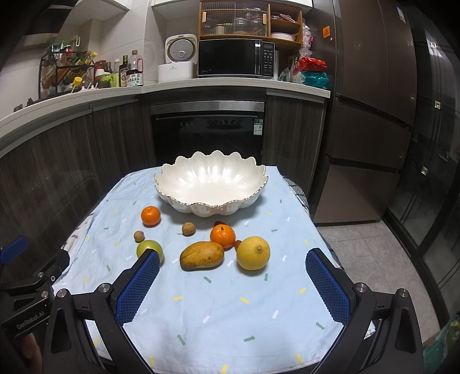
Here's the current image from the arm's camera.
Q1. I'd like to know the width of the yellow lemon at pixel [253, 252].
Options: 2.8 cm | 5.1 cm
A1. 5.1 cm

Q2. Where along the depth axis is the yellow lemon at pixel [253, 252], counting from the camera?
Options: 12.7 cm | 24.9 cm | 95.5 cm | 48.7 cm
A2. 24.9 cm

Q3. Who's closer to the camera, the green fruit at pixel [147, 244] or the white scalloped bowl?
Options: the white scalloped bowl | the green fruit
A3. the green fruit

